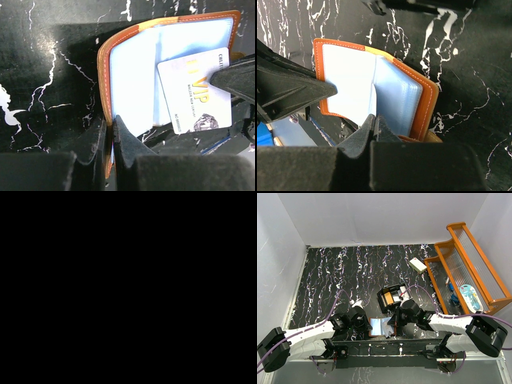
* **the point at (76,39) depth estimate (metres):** 0.129
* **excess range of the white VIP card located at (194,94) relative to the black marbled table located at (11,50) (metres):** 0.073
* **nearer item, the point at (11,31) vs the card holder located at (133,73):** point at (11,31)
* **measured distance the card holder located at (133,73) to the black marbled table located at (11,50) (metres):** 0.084
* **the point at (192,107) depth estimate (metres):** 0.188
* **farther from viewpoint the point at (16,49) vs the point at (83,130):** point at (83,130)
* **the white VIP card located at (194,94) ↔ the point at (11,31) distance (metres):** 0.148
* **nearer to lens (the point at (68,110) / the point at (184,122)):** point at (68,110)
